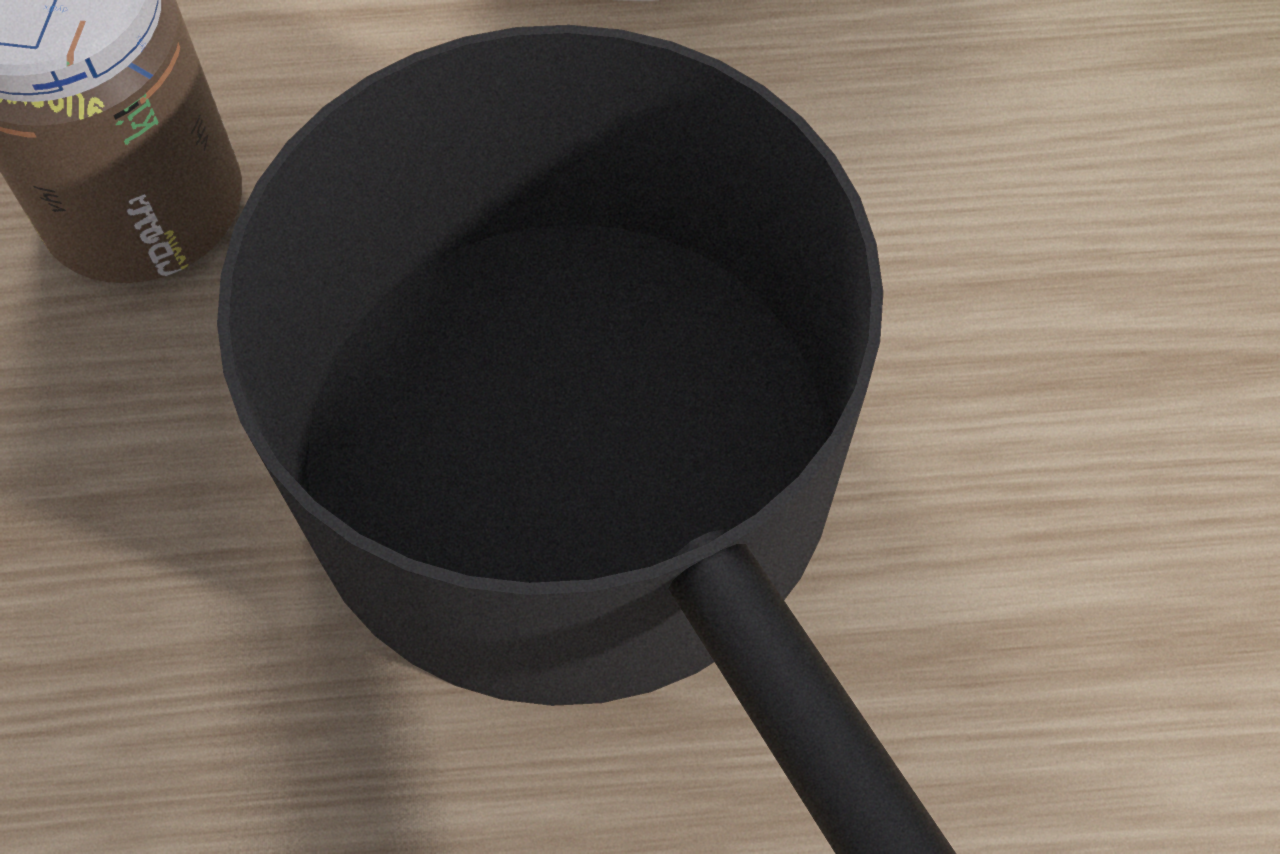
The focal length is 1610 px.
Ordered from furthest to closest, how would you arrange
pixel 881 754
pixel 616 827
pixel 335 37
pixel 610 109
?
pixel 335 37 → pixel 610 109 → pixel 616 827 → pixel 881 754

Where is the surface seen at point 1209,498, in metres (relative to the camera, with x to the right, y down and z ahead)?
(0.173, 0.022, 0.488)

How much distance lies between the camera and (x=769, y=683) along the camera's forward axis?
35.9 cm

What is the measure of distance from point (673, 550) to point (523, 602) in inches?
4.12

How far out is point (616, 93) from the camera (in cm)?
46.9

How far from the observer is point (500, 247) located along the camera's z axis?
525mm

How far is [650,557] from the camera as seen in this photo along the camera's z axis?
47.6 cm

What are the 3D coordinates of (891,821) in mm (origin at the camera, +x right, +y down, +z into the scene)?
(52, 82, 336)

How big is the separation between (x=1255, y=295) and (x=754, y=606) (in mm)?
244

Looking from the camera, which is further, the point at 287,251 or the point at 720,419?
the point at 720,419

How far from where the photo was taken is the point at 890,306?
0.519 metres

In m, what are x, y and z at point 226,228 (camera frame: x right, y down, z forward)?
(-0.135, -0.065, 0.525)

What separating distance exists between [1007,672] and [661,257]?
17.1 cm

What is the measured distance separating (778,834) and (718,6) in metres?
0.294

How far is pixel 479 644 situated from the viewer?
415mm

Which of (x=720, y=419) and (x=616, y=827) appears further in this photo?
(x=720, y=419)

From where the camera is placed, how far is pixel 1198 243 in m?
0.529

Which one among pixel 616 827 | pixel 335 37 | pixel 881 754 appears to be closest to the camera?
pixel 881 754

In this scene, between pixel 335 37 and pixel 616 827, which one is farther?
pixel 335 37

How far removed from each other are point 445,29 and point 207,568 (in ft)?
0.702

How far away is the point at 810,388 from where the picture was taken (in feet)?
1.644

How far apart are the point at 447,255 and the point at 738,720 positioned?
0.587 feet

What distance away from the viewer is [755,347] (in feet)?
1.666
